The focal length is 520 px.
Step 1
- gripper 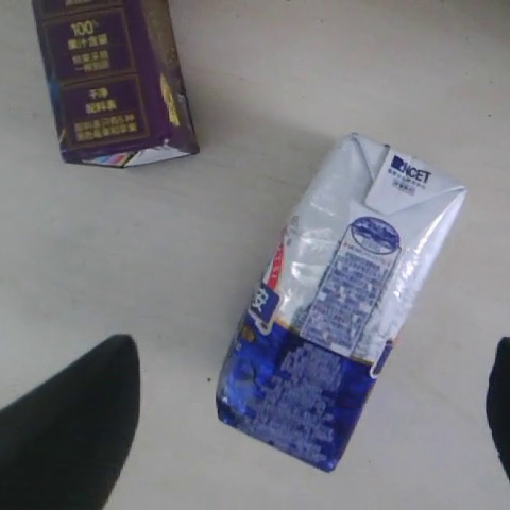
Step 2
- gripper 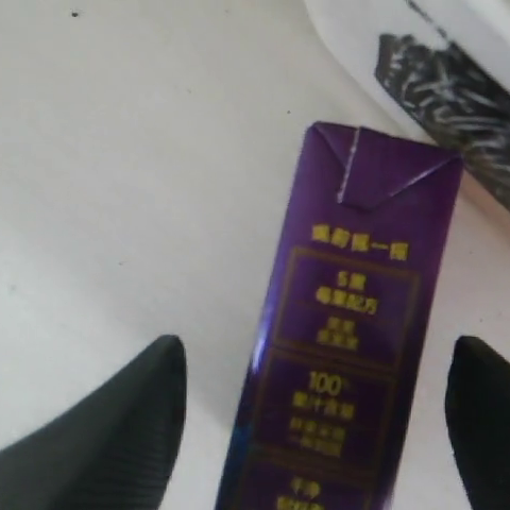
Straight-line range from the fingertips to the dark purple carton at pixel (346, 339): 2.5 cm.
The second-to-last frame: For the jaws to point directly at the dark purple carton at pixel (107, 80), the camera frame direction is up.
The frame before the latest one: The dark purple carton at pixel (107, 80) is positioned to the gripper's left.
